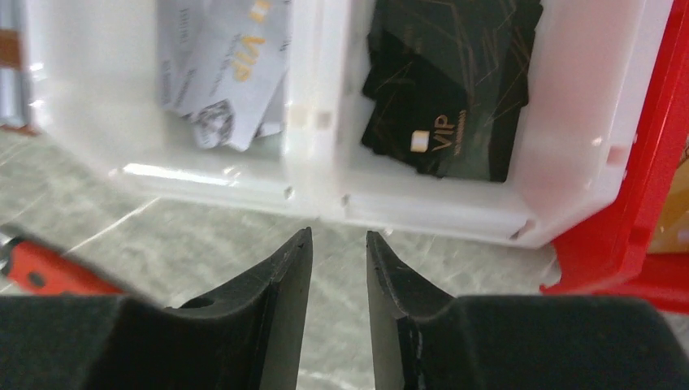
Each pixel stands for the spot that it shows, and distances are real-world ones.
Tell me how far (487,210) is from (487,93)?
6.9 cm

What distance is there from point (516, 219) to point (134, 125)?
206mm

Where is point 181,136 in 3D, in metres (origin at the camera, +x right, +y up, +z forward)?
(-0.105, 0.036, 0.218)

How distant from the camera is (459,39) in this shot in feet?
0.625

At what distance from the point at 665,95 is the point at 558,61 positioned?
0.060 m

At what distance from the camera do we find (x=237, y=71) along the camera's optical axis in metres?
0.202

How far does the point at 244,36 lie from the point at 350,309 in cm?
18.5

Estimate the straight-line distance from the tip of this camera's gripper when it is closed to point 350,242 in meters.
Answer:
0.085

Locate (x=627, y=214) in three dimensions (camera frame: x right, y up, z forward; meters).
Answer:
(0.111, -0.009, 0.140)

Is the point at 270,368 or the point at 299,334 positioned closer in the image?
the point at 270,368

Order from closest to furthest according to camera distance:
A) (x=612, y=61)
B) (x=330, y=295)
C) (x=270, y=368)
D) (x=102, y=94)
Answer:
(x=270, y=368) < (x=612, y=61) < (x=102, y=94) < (x=330, y=295)

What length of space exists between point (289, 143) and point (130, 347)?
11.4cm

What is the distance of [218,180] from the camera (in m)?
0.184

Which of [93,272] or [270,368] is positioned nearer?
[270,368]

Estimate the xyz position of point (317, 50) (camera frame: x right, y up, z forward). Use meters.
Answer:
(-0.013, 0.054, 0.133)

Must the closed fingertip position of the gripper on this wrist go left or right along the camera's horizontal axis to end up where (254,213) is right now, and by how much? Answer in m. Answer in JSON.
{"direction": "left", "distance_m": 0.058}

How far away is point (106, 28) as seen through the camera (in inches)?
6.42

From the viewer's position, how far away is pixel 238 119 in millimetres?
208

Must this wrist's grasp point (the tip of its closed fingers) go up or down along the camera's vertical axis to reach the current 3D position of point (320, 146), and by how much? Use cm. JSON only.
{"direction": "up", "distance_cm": 3.7}

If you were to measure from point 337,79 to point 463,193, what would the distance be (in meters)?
0.098

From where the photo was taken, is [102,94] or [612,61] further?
[102,94]

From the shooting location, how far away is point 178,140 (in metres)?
0.218

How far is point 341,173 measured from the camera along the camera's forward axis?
15.4 cm

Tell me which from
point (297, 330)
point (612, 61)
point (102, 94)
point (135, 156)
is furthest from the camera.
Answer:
point (135, 156)

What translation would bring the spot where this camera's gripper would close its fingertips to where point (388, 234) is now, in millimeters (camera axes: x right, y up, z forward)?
(30, -8, 80)

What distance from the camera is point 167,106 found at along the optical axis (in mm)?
212

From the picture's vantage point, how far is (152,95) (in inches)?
7.87
